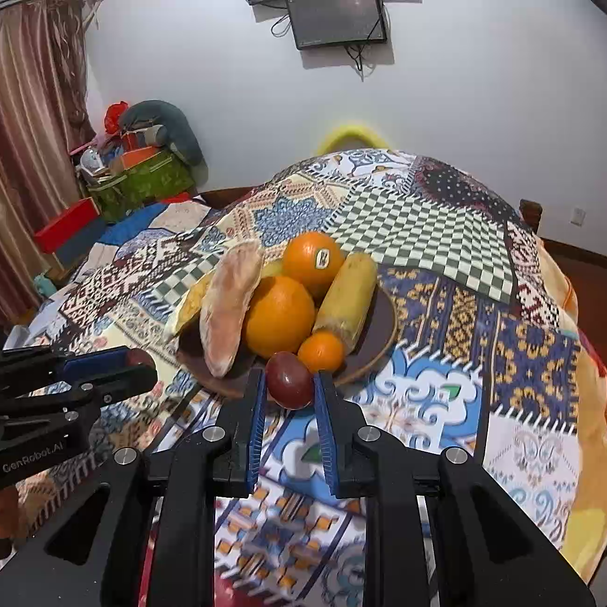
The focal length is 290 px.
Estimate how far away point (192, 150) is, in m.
1.423
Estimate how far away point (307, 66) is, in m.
0.973
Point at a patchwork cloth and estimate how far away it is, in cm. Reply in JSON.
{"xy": [459, 327], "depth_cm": 22.2}
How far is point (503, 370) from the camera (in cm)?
18.9
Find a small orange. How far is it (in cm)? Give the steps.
Location: (322, 351)
Opposite edges: (307, 337), (338, 368)
Apparent span = √((338 - 307)² + (368 - 337)²) = 44 px
True span ≈ 3.0 cm
Distance = focal length × true span / apparent span = 290 × 3.0 / 44 = 19.8 cm
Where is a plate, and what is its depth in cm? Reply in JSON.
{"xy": [382, 322], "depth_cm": 22.7}
